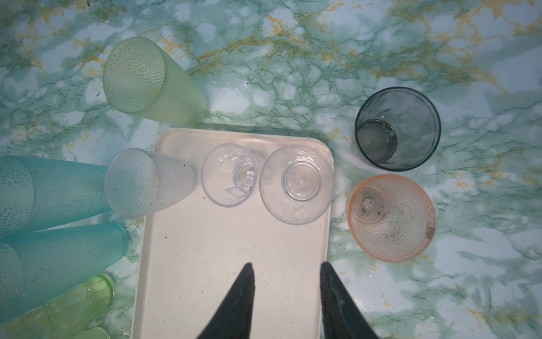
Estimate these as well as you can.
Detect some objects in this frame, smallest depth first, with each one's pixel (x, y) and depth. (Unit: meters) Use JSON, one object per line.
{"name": "light green cup", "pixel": [140, 79], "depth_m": 0.199}
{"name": "clear plastic cup", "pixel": [139, 182], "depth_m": 0.212}
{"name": "white tray", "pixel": [194, 249], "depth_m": 0.281}

